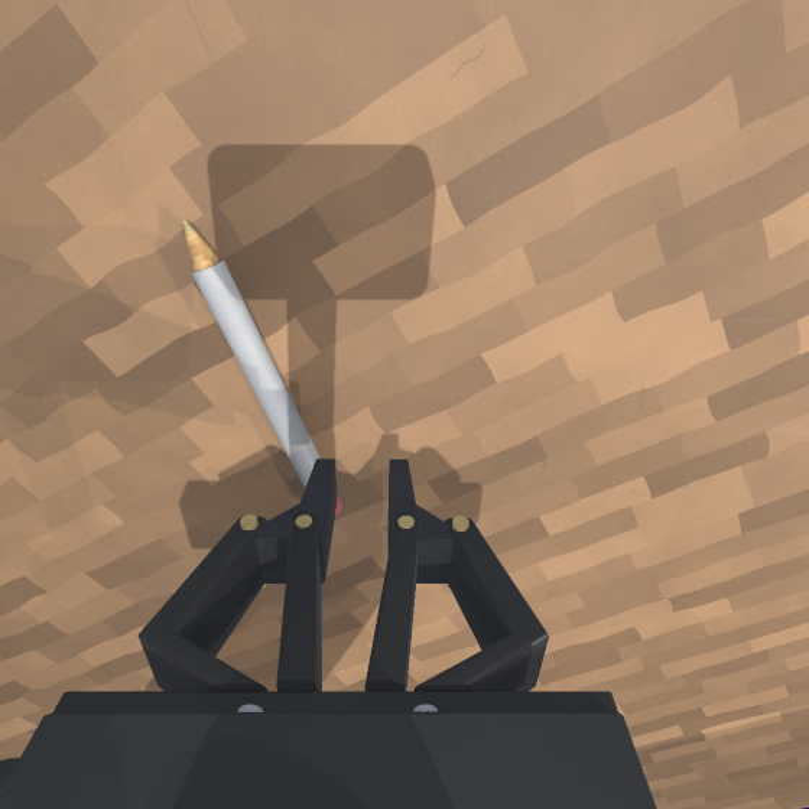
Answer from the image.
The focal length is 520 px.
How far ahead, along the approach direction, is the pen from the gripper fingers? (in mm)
17
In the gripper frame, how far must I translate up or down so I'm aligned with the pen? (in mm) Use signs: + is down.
-40
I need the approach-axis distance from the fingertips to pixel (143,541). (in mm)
28
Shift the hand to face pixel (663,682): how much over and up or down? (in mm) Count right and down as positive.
(162, 174)
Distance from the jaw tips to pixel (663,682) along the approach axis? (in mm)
30
